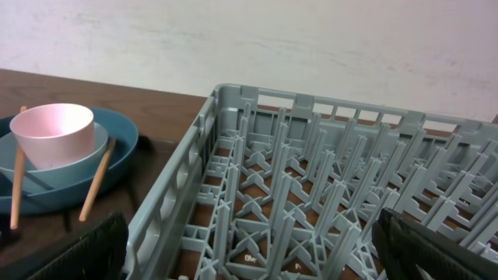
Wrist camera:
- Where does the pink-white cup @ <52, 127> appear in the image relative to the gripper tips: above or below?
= Above.
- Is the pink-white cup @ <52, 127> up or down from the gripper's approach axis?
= down
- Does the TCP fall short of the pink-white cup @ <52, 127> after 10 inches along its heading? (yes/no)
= No.
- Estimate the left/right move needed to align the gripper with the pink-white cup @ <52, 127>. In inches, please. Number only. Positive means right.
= -9.1
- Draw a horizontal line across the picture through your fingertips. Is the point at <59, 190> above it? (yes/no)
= Yes.
